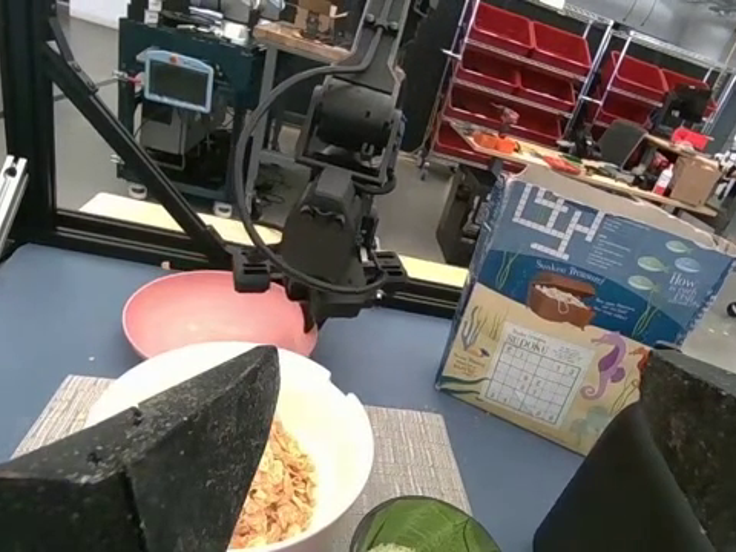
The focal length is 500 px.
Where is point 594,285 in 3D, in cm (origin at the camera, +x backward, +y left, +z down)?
(-43.3, -20.4, 0.9)

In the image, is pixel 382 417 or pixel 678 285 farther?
pixel 382 417

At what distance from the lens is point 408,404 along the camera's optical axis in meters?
0.523

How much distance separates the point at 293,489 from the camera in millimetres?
366

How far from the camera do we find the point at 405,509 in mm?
276

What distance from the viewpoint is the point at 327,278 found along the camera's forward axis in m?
0.439

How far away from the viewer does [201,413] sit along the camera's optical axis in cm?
7.7

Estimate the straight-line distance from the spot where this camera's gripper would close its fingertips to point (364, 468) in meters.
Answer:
0.249

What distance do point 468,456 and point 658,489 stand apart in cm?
22.6

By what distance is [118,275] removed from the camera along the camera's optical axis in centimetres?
59.3

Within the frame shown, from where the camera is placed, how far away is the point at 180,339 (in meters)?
0.525

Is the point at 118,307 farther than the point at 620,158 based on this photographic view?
No

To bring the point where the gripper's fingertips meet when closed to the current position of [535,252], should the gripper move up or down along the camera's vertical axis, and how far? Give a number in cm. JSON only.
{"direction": "up", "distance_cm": 4.1}

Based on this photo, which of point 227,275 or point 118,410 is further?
point 227,275

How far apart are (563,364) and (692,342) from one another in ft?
9.281

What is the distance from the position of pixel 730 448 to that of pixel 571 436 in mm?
479

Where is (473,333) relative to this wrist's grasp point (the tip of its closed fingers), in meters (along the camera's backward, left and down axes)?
(-0.393, -0.089, 0.039)

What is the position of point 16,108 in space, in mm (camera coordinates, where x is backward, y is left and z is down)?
(-536, 359, -172)

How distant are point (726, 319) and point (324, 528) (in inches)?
148.08

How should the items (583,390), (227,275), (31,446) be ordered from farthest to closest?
(227,275) > (583,390) > (31,446)

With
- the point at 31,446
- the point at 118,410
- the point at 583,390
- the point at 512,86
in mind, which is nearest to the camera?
the point at 118,410

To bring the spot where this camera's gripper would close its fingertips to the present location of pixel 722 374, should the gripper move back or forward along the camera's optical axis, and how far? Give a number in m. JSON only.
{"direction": "back", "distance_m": 0.026}

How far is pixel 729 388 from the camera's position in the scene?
0.076 metres

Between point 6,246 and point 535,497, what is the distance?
62.1cm

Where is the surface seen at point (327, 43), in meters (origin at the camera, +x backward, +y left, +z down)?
(-2.319, 0.183, -1.074)

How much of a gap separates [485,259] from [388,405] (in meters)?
0.181

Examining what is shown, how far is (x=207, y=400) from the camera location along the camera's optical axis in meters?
0.079
